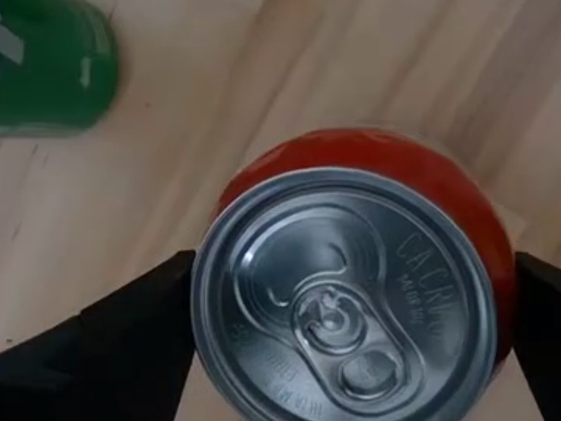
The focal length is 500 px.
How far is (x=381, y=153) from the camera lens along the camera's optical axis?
0.280ft

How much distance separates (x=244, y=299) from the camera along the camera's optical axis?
0.092 m

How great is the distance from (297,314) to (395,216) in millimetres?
25

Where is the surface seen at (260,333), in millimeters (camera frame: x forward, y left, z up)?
(93, 4, -22)

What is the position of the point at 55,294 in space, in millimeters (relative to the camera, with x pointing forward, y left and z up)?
(253, 110, -41)

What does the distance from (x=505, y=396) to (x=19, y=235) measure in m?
0.234

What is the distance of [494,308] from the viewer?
0.082 metres

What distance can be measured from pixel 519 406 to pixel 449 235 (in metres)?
0.155

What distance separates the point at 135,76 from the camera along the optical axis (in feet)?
0.739

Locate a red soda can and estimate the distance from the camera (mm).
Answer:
[344,311], 87 mm

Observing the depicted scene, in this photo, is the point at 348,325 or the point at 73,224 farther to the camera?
the point at 73,224

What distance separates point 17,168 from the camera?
0.249m

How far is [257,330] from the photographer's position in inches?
3.65

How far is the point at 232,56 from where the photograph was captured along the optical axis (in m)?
0.212

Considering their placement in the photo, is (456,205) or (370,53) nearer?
(456,205)

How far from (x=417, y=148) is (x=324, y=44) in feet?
0.410

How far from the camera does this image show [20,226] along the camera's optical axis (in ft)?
0.830

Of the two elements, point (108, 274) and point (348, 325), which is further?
point (108, 274)
